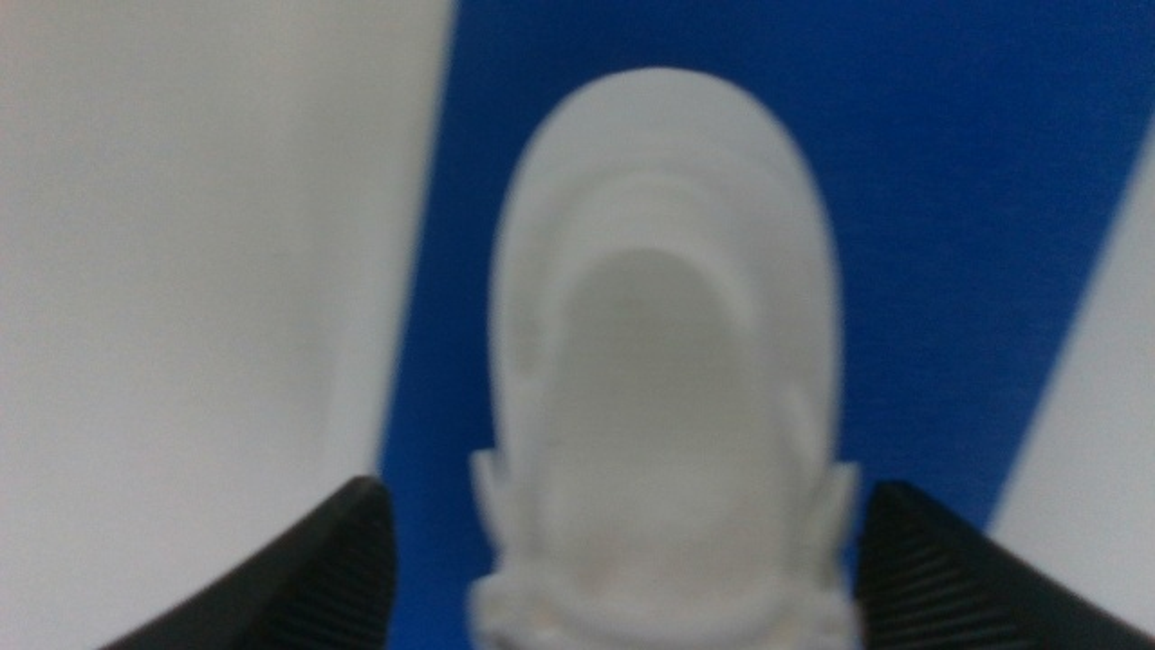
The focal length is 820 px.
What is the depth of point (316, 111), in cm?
14.2
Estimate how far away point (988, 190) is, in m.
0.14
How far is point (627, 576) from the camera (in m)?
0.14
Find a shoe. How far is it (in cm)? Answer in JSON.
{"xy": [659, 343], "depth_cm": 13.2}
